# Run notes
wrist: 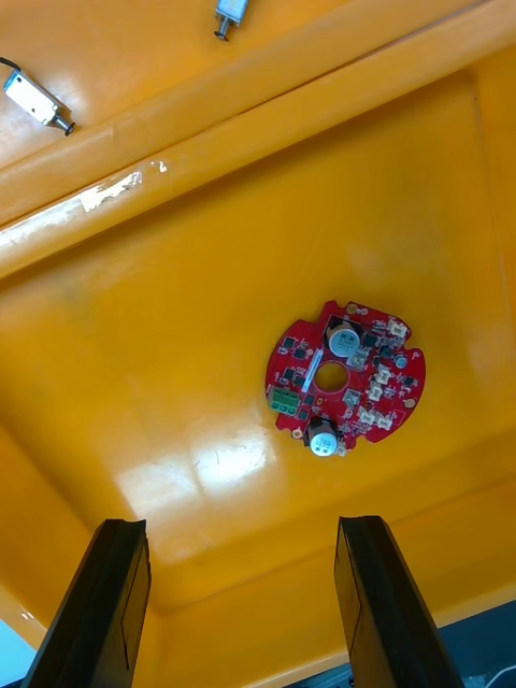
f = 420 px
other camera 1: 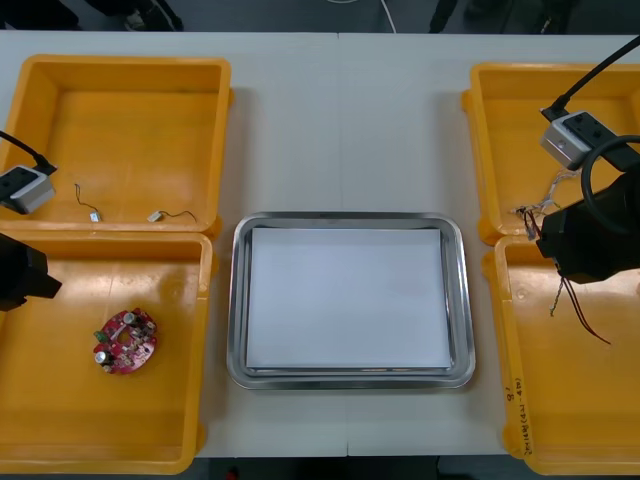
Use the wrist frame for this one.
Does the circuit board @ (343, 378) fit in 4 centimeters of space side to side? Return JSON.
{"estimate": false}
